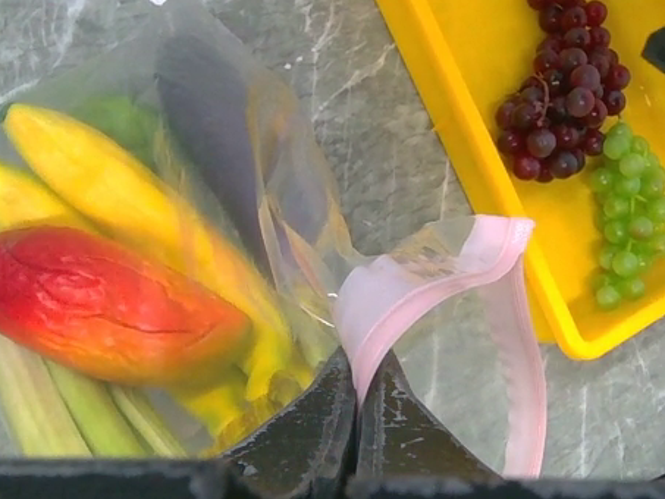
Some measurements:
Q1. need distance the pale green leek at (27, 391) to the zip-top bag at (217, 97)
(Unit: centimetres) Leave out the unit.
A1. 20.2

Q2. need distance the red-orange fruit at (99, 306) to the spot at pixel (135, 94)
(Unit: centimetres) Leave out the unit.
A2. 17.7

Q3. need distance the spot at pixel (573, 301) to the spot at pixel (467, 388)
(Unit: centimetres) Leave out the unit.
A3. 11.1

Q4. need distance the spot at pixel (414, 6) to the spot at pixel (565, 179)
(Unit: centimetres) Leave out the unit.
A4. 18.1

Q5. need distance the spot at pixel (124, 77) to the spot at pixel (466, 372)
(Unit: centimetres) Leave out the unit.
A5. 29.1

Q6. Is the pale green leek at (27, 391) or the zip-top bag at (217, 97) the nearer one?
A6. pale green leek

